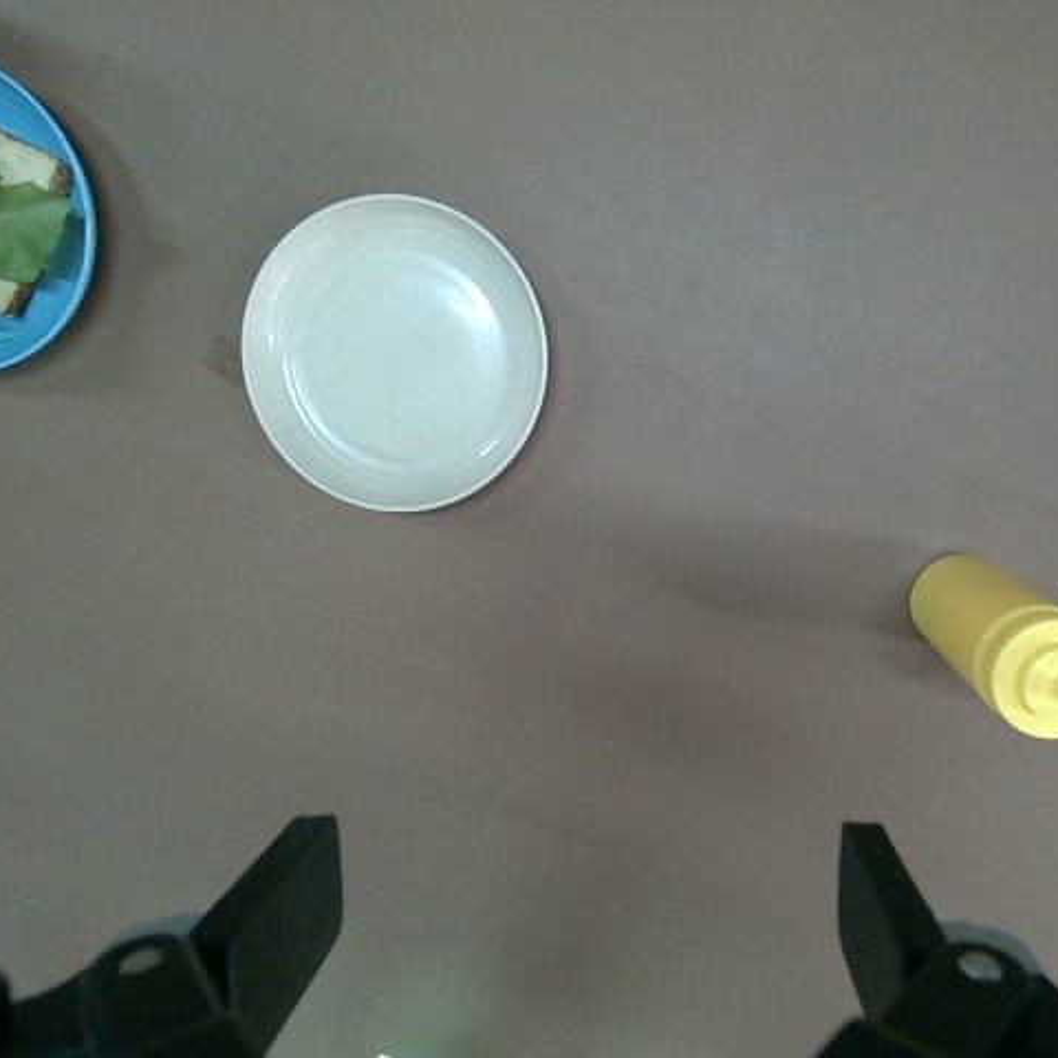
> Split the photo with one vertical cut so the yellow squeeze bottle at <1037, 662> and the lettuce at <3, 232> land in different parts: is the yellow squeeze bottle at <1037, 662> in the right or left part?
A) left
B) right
B) right
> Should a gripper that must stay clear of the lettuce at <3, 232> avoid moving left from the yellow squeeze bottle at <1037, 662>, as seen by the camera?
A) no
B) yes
B) yes
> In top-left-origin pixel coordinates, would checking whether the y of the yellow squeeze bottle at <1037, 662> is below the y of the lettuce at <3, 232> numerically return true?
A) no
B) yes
A) no
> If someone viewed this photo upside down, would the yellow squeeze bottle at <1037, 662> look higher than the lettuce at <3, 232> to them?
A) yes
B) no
A) yes
